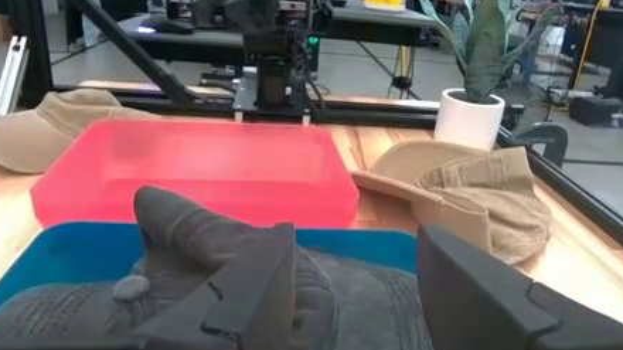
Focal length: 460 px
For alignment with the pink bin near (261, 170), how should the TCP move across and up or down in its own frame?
8 centimetres left / 14 centimetres down
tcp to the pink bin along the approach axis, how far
41 centimetres
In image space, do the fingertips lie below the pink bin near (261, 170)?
yes
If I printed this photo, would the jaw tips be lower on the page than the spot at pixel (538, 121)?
yes
